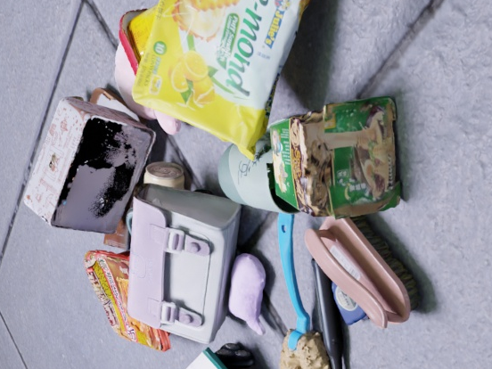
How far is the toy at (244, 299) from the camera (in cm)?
111.5
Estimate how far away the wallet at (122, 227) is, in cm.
128.8
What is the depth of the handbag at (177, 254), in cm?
113.5
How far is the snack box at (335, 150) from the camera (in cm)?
87.6
